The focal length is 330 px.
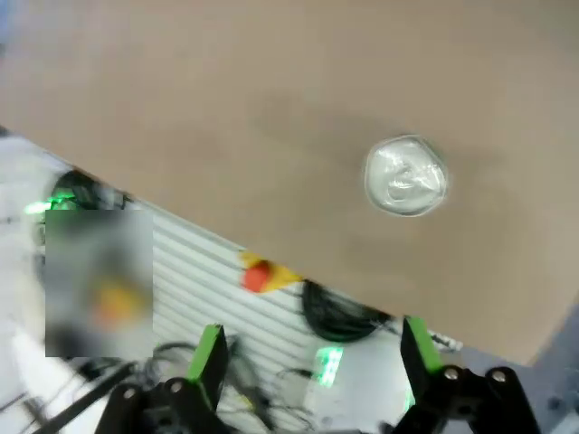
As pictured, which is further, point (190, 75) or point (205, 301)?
point (205, 301)

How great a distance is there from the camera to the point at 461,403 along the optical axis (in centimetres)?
8.7

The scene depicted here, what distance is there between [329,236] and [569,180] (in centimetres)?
25.6

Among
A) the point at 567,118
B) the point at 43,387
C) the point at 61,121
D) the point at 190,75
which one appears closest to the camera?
the point at 567,118

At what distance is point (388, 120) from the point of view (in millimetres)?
283

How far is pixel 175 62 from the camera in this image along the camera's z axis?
33.6 centimetres

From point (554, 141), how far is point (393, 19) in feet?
0.63

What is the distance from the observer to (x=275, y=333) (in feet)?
1.72

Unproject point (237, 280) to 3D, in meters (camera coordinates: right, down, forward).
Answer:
(-0.091, 0.091, 0.524)

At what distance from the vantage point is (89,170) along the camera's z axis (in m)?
0.42

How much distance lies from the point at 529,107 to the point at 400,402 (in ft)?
1.29

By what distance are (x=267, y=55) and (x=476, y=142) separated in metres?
0.22

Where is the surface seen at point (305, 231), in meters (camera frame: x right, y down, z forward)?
(0.012, 0.007, 0.339)

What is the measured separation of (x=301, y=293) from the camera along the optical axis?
1.571 feet

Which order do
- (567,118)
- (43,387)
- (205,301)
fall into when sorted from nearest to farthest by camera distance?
(567,118) → (205,301) → (43,387)

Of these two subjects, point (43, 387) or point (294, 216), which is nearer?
point (294, 216)

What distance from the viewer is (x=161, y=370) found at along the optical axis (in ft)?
2.03

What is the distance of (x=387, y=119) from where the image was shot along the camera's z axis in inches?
11.15

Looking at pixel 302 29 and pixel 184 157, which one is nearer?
pixel 302 29

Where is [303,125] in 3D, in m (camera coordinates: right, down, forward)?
(0.010, -0.097, 0.310)

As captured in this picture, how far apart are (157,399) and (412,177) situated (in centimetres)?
17.1

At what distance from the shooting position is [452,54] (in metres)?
0.24

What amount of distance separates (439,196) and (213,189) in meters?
0.25
